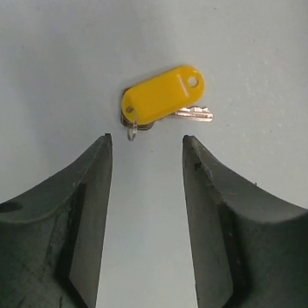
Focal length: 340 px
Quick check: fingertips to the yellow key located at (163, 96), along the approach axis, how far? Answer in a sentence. The forward offset of the yellow key located at (163, 96) from the gripper's fingertips along the tool axis is 0.039 metres.
